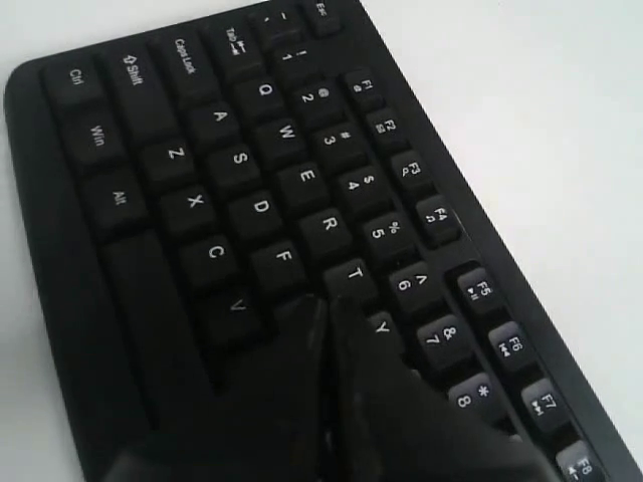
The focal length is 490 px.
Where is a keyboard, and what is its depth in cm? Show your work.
Location: (224, 166)
Edges: (49, 338), (494, 231)
Size in pixels = sqrt((494 - 49)^2 + (338 - 231)^2) = 458 px
True size ≈ 14.6 cm
Distance = focal length * true size / size in pixels = 490 * 14.6 / 458 = 15.6 cm
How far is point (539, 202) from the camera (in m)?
0.20
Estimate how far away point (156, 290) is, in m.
0.15
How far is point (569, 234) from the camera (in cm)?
19.6
